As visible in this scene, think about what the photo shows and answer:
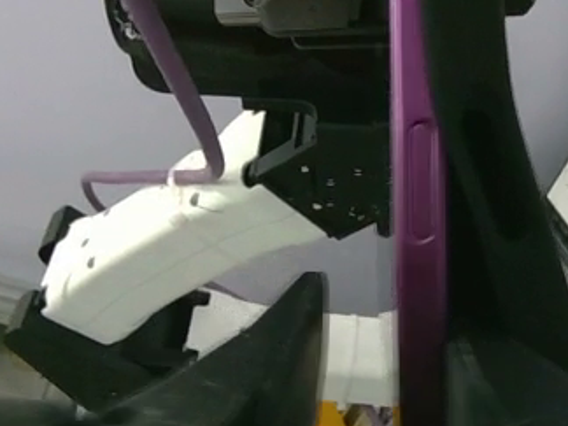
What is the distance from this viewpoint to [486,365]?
89mm

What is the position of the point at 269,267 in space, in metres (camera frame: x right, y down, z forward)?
(-0.014, 0.061, 0.789)

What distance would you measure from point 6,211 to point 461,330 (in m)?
0.698

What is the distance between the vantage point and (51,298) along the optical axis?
41.5cm

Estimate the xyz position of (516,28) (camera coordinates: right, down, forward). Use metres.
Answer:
(0.230, -0.183, 0.657)

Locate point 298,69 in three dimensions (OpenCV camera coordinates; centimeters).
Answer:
(0.7, -5.8, 28.2)

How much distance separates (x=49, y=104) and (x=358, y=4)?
0.582m

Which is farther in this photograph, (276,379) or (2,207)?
(2,207)

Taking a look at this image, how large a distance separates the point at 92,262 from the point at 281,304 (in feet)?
0.987

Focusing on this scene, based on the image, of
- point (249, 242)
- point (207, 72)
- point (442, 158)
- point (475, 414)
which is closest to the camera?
point (475, 414)

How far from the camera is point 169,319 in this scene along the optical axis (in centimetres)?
47.5

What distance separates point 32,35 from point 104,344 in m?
0.331

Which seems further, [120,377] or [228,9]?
[120,377]

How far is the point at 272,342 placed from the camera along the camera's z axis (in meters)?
0.101

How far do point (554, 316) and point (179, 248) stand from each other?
0.286 meters

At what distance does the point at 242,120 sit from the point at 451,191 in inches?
9.63

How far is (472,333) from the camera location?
0.332ft

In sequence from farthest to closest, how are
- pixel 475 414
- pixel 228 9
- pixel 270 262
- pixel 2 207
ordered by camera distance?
pixel 270 262 > pixel 2 207 > pixel 228 9 > pixel 475 414

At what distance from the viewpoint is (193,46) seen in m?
0.264

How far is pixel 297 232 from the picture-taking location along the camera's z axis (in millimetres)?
338

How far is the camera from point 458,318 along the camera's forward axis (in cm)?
11.0

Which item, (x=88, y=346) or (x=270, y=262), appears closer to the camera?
(x=88, y=346)

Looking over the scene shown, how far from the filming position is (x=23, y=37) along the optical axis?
645 mm
